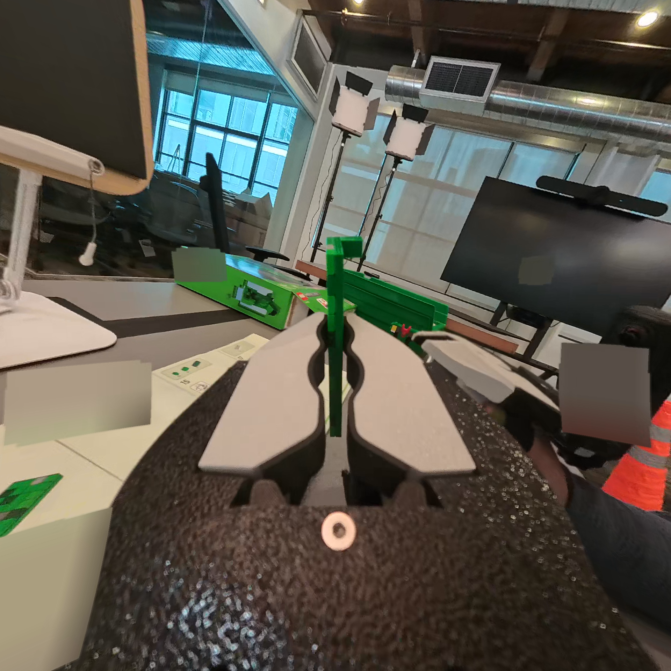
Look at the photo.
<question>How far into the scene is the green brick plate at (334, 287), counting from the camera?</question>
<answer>The depth is 10.8 centimetres.</answer>
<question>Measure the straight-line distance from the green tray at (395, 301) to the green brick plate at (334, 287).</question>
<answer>My estimate is 54.7 centimetres.</answer>
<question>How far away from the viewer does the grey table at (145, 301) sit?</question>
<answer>That's 44.0 centimetres.</answer>
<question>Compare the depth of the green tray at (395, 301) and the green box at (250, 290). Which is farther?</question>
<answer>The green tray is farther.</answer>
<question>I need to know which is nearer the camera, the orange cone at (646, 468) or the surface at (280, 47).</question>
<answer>The orange cone at (646, 468), it seems.</answer>
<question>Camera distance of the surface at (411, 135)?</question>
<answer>Approximately 191.7 centimetres.</answer>
